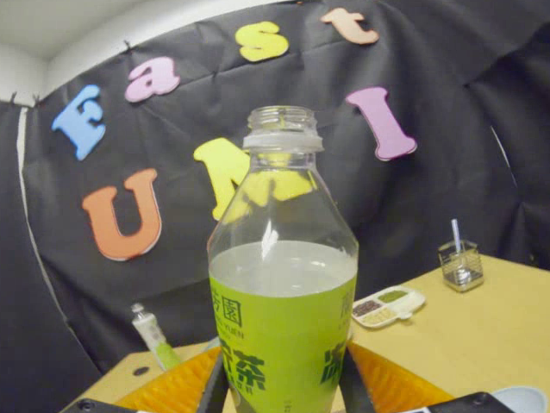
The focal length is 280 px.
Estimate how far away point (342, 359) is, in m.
0.130
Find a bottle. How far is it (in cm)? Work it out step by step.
Location: (282, 243)
Edge pixels: (209, 275), (355, 275)
Span in the image = 355 - 209 = 146 px
Real span ~ 5.7 cm
Distance = focal length * real span / span in the image = 280 * 5.7 / 146 = 10.9 cm
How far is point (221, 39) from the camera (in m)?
0.821
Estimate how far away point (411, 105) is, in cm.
81.2
